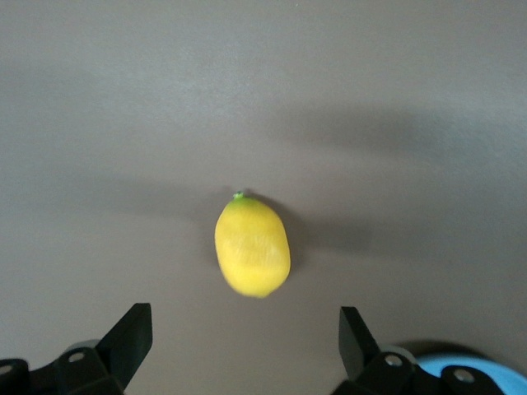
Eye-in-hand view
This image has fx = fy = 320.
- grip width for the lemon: 2.4 in
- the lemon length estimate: 3.7 in
